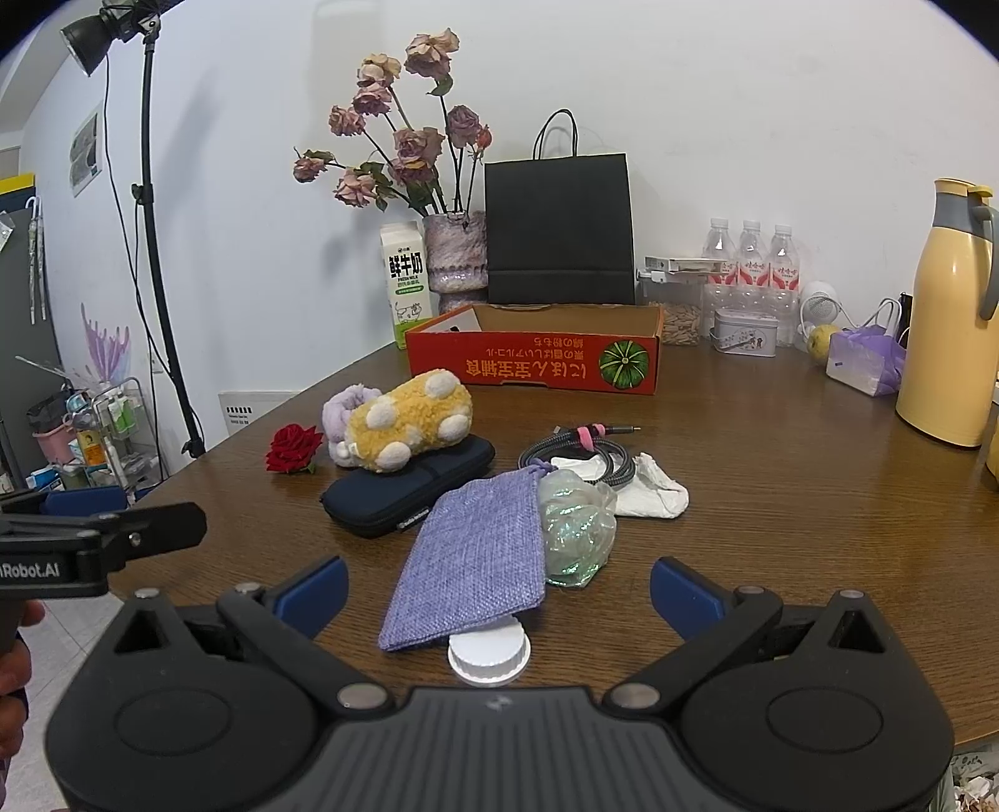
Which has more distance from the camera: the yellow plush toy near (x=428, y=413) or the red cardboard box near (x=594, y=348)? Use a full sentence. Answer: Ranking the red cardboard box near (x=594, y=348) and the yellow plush toy near (x=428, y=413) by depth, the farther comes out as the red cardboard box.
What depth would a depth sensor at the camera report for the milk carton near (x=404, y=252)? Use a full sentence. Answer: The milk carton near (x=404, y=252) appears at a camera distance of 75.5 centimeters.
the yellow plush toy near (x=428, y=413) how wide
Use a full sentence. Answer: In reality, the yellow plush toy near (x=428, y=413) is 5.0 centimeters wide.
